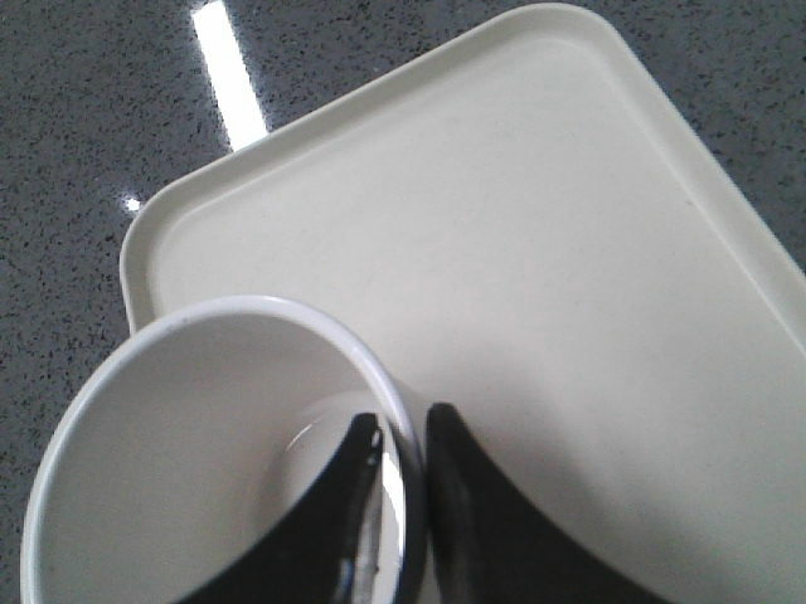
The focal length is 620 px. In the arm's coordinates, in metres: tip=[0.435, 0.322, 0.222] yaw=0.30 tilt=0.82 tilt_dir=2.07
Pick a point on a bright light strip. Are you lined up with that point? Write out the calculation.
Bright light strip: pixel (239, 107)
Where the gripper would land if it went straight down: (479, 510)
Error right in the picture ≈ -0.099 m
Error up in the picture ≈ 0.182 m
Picture right, in the arm's axes = (cos(yaw), sin(yaw)) = (cos(0.30), sin(0.30)) = (0.955, 0.296)
Picture up, in the arm's axes = (-sin(yaw), cos(yaw)) = (-0.296, 0.955)
Move = error right × picture right + error up × picture up = -0.099 × (0.955, 0.296) + 0.182 × (-0.296, 0.955) = (-0.148, 0.145) m
Goal = tip + move = (0.435, 0.322) + (-0.148, 0.145) = (0.287, 0.467) m
Distance to move = √((-0.148)² + 0.145²) = 0.207 m
Lined up (within 0.02 m)? 0.207 ≥ 0.02, so no
